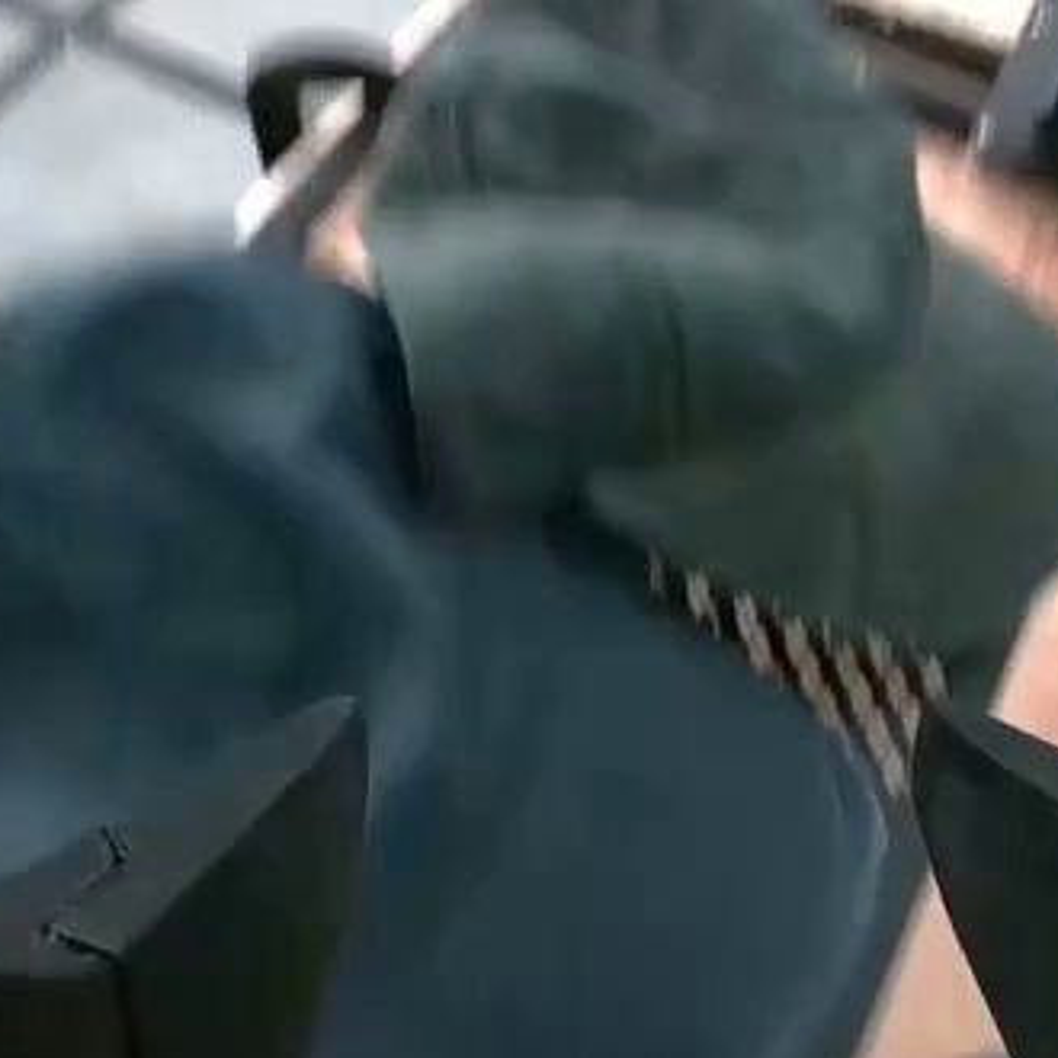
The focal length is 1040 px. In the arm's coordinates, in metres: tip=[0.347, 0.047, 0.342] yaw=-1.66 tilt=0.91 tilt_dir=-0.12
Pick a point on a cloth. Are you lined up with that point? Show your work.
Cloth: pixel (181, 565)
Spot straight below the gripper: (576, 1001)
Error right in the picture ≈ -0.077 m
Error up in the picture ≈ 0.065 m
Picture right, in the arm's axes = (cos(yaw), sin(yaw)) = (cos(-1.66), sin(-1.66)) = (-0.089, -0.996)
Picture up, in the arm's axes = (-sin(yaw), cos(yaw)) = (0.996, -0.089)
Move = error right × picture right + error up × picture up = -0.077 × (-0.089, -0.996) + 0.065 × (0.996, -0.089) = (0.072, 0.071) m
Goal = tip + move = (0.347, 0.047) + (0.072, 0.071) = (0.419, 0.118) m
Distance to move = √(0.072² + 0.071²) = 0.101 m
Lined up (within 0.02 m)? 0.101 ≥ 0.02, so no
